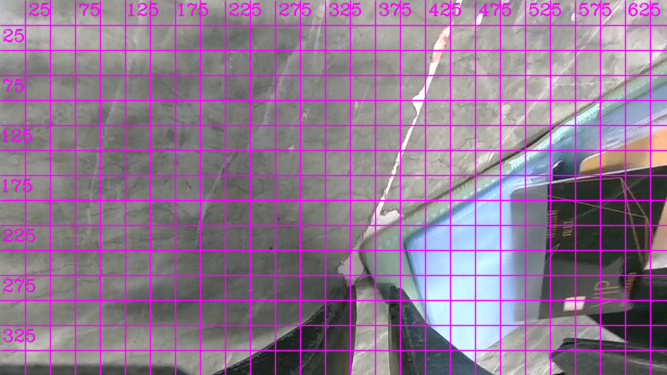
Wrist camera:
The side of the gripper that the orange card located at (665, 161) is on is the right.
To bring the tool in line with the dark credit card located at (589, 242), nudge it right.
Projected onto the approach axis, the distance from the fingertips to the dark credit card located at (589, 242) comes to 1 inch.
